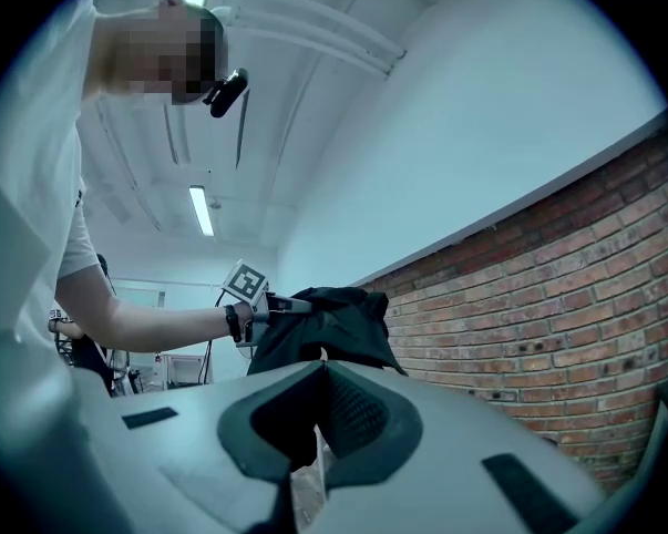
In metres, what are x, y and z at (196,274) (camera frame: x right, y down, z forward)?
(-2.691, 0.118, 2.724)

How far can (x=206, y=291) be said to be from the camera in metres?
2.739

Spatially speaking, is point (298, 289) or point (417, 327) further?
point (298, 289)

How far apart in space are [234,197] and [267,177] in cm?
67.0

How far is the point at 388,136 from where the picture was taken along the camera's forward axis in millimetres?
856

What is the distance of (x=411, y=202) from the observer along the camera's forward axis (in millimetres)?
720

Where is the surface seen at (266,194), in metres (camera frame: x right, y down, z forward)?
(-1.012, -1.103, 2.318)

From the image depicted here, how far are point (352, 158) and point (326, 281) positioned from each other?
103.0 centimetres

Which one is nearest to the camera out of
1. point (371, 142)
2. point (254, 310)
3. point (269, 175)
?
point (254, 310)

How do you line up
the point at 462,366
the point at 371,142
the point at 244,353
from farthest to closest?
the point at 244,353
the point at 371,142
the point at 462,366

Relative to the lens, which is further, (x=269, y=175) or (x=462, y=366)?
(x=269, y=175)

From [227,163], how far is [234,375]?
3.358 m

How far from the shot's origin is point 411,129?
0.701 meters

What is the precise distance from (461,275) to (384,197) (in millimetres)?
555

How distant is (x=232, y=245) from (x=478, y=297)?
3869mm

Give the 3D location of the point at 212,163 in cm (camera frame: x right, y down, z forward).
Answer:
(-122.4, -106.7, 132.3)

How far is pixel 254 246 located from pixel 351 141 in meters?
2.976

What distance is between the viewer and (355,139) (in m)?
1.181

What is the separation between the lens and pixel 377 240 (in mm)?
916

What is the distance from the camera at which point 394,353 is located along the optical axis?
85.8cm

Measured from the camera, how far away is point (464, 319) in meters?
0.564

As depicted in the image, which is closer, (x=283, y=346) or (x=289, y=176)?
(x=283, y=346)

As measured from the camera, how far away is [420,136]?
0.659m
